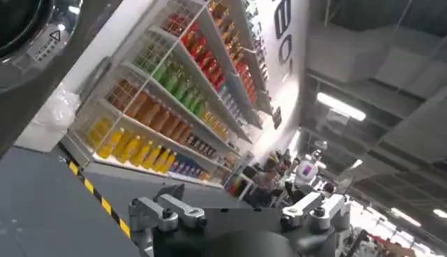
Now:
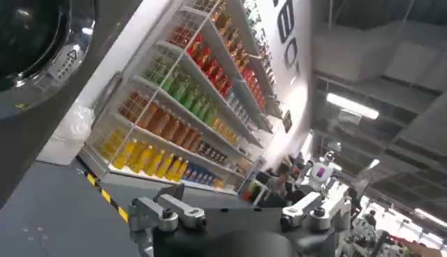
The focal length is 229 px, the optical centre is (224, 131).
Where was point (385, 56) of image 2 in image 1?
[377, 60]
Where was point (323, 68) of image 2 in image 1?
[315, 67]
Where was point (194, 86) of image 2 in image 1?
[186, 76]
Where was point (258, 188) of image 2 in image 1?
[244, 183]
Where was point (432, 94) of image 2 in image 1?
[417, 100]
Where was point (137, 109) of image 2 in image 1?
[126, 97]
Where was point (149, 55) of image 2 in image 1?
[141, 41]
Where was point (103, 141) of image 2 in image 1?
[88, 129]
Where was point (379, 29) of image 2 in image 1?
[373, 32]
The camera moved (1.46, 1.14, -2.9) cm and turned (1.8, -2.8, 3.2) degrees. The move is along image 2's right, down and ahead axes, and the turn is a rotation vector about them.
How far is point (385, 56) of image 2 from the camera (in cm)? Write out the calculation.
Match in image 1: (377, 60)
Lens distortion: small
Corrected for the turn = (377, 60) rotated by (-1.8, 2.8, -3.2) degrees = (388, 57)
Shift in x = 388 - 385 = 3 px, too small to triangulate
Depth ≈ 388.6 cm
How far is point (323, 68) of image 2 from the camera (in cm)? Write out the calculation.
Match in image 1: (315, 67)
Lens distortion: small
Corrected for the turn = (315, 67) rotated by (-1.8, 2.8, -3.2) degrees = (324, 68)
Shift in x = 324 - 323 = 1 px, too small to triangulate
Depth ≈ 510.3 cm
